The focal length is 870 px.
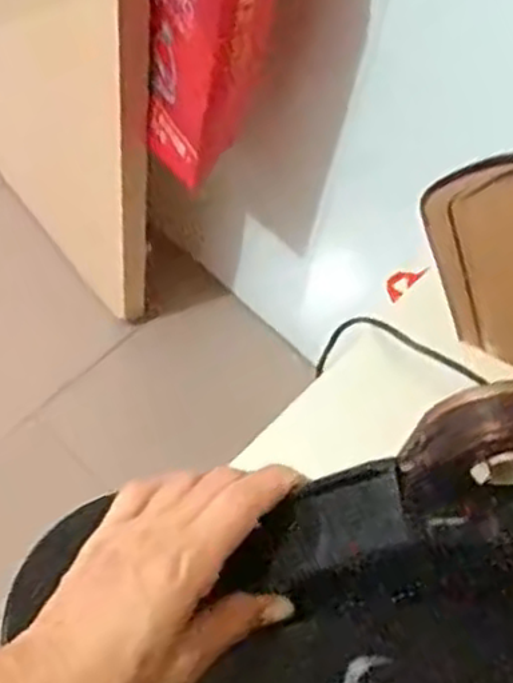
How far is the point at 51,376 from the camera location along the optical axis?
4.438 feet

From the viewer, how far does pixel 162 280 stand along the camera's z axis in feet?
4.556

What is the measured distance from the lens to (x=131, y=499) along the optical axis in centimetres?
38.9

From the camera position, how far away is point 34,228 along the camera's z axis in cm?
148.1

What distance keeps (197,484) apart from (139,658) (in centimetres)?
7.7

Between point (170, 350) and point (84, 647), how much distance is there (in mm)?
1064

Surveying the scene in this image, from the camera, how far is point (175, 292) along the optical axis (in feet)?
4.586

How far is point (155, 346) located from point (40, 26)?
876 millimetres

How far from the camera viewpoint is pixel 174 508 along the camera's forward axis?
0.371 metres

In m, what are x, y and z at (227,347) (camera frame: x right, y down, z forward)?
(-0.048, 0.010, 1.418)

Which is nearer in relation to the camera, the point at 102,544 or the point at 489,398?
the point at 489,398

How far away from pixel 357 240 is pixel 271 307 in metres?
0.179

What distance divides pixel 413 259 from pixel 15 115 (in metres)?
0.947

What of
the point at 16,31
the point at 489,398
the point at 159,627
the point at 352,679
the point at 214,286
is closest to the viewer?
the point at 489,398

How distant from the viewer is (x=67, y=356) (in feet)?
4.499

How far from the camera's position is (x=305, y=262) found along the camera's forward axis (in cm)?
140.0

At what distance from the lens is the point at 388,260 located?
1.374 meters

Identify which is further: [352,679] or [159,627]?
[352,679]

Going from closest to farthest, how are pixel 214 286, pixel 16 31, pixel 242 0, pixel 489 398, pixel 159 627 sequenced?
pixel 489 398, pixel 159 627, pixel 242 0, pixel 214 286, pixel 16 31

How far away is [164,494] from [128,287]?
1.017m

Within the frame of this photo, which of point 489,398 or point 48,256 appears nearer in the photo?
point 489,398

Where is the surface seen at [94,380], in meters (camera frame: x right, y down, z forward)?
(-0.257, 0.062, 1.357)

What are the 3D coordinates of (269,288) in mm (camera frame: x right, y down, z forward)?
(20, -87, 1424)
